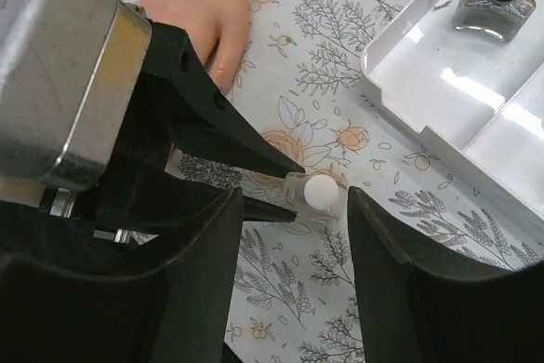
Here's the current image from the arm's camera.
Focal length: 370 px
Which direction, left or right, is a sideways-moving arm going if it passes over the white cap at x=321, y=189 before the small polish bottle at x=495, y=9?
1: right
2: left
1

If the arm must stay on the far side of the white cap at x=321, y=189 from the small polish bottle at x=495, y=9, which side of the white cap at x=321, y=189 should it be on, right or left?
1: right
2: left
2

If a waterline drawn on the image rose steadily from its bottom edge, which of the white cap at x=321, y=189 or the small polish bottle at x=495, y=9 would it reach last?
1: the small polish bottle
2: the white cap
1

